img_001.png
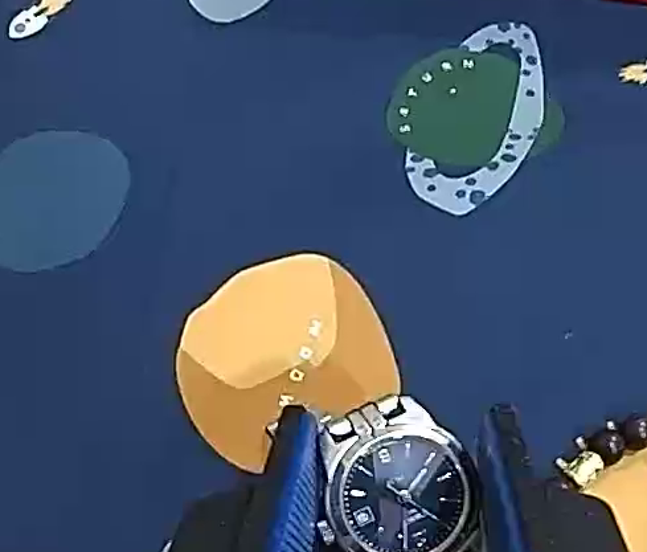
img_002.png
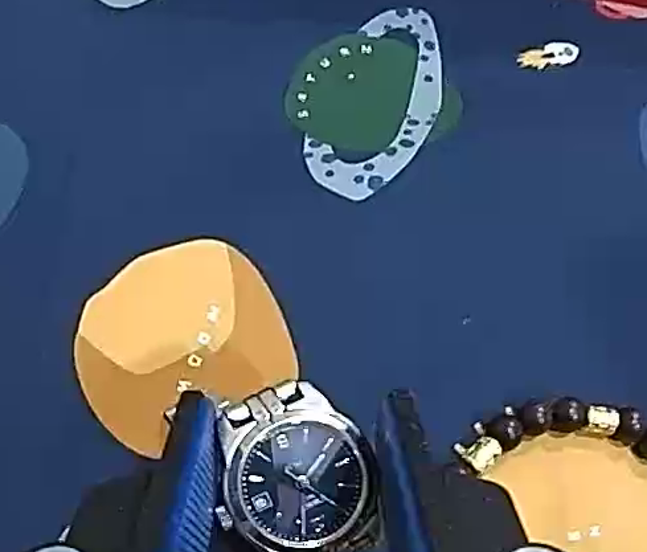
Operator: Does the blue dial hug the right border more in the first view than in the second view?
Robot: yes
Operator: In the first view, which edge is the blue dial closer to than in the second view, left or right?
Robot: right
